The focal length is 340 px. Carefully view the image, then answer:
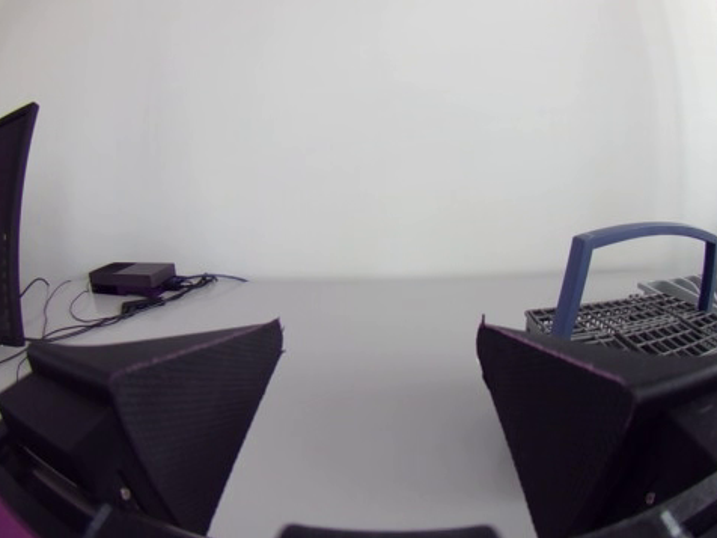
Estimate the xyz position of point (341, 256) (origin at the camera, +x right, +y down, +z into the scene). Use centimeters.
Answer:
(-4.2, -2.8, 81.5)

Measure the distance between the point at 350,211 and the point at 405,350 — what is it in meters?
0.398

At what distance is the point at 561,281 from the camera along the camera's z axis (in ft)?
2.375

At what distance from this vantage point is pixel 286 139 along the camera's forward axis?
74.5 centimetres

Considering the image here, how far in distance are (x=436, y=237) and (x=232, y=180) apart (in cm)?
51.4

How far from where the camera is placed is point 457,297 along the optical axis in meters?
0.681

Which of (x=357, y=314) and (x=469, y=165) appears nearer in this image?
(x=357, y=314)

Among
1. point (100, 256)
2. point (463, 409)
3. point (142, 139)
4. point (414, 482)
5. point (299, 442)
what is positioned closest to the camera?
point (414, 482)

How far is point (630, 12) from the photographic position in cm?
54.9

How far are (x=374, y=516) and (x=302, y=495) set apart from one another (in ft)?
0.208

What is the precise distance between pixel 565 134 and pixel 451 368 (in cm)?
66.3

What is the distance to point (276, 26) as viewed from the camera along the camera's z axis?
66.5 centimetres

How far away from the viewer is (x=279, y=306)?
666 mm

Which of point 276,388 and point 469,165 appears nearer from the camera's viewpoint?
point 276,388

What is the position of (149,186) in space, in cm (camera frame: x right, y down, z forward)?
(-57.9, -21.3, 79.5)

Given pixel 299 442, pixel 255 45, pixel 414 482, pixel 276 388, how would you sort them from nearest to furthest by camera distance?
pixel 414 482, pixel 299 442, pixel 276 388, pixel 255 45

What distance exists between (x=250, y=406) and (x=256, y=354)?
0.050 ft

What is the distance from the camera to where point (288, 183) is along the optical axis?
0.774m

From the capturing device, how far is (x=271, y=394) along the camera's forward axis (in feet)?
1.284

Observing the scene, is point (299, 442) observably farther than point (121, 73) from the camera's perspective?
No

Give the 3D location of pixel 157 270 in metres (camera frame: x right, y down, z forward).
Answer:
(-0.491, 0.012, 0.730)

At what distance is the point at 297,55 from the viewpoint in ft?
2.249

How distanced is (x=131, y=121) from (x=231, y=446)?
1.015 meters
